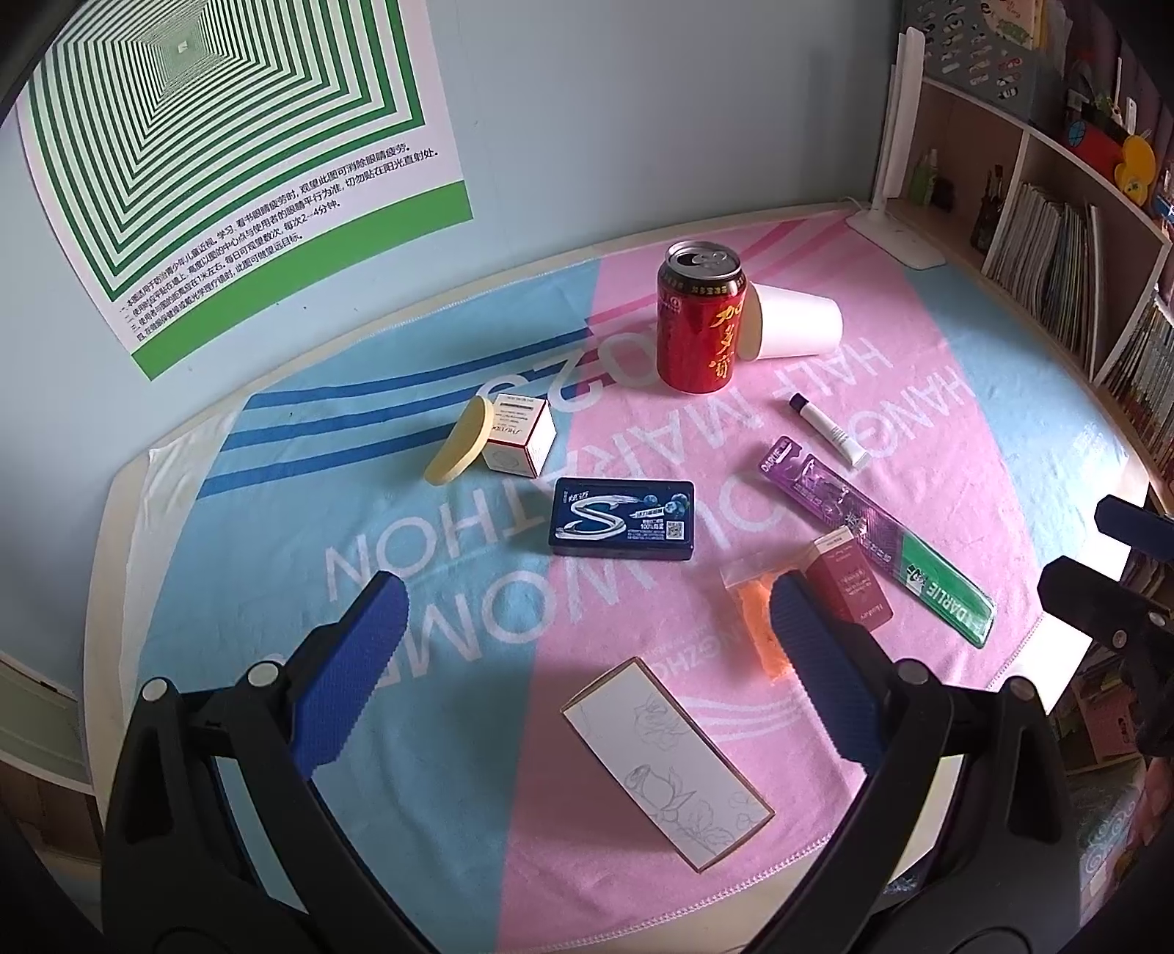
> Rotating the image by a full turn, which half holds the white paper cup, left or right?
A. right B. left
A
> Trading the positions of the yellow sponge and the white paper cup, which of them, the yellow sponge or the white paper cup, moves to the left?
A. the yellow sponge B. the white paper cup
B
